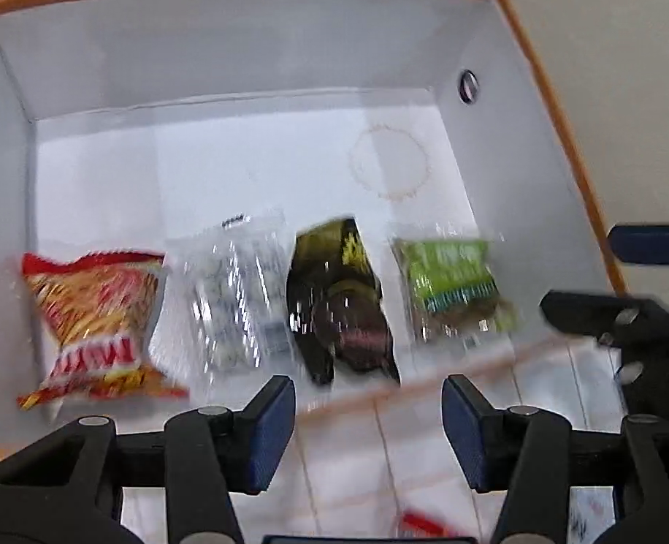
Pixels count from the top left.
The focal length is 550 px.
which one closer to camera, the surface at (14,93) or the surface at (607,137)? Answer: The surface at (14,93) is in front.
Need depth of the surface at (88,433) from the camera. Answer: Around 8.8 cm.
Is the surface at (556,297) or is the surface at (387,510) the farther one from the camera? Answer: The surface at (387,510), by depth.
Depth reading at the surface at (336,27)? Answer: About 29.9 cm from the camera.
